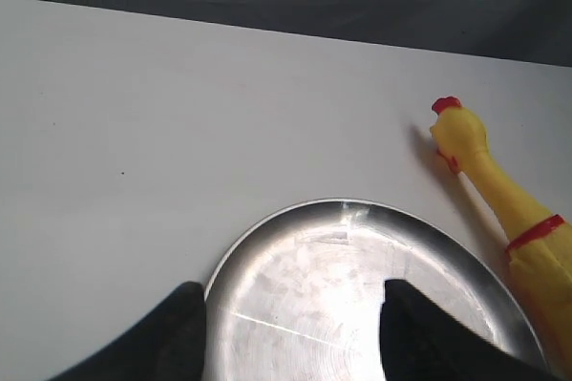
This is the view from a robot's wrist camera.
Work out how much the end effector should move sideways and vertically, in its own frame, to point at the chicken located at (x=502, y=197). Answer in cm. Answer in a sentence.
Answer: In the gripper frame, pointing the fingers straight at the chicken located at (x=502, y=197) calls for a shift of 18.0 cm to the right and 6.2 cm down.
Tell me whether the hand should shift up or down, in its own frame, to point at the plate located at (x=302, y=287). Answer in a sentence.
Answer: To aim directly at the plate located at (x=302, y=287), the end effector must shift, in its own frame, down.
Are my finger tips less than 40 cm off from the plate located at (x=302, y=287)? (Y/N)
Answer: Y
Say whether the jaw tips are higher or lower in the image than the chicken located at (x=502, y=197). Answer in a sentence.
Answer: The jaw tips are lower in the image.
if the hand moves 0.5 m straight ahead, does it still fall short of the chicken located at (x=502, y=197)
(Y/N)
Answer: N
